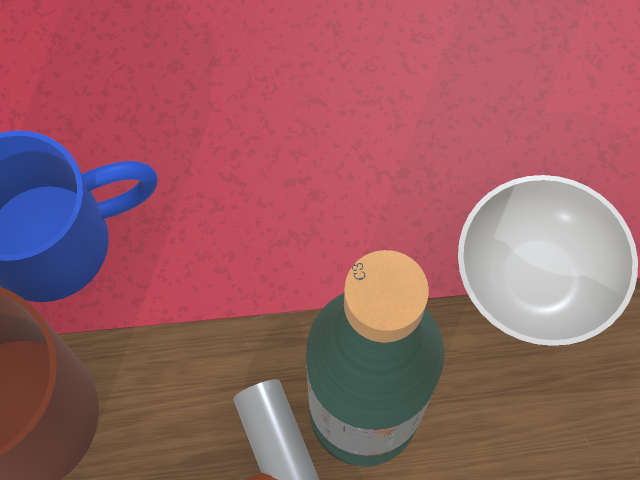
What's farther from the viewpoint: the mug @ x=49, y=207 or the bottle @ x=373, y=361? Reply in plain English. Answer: Farther: the mug
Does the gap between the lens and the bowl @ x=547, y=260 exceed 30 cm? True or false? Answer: True.
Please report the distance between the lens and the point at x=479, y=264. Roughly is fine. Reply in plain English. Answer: Looks like 64 cm.
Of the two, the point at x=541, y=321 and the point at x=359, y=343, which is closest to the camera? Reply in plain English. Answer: It looks like the point at x=359, y=343 is nearer.
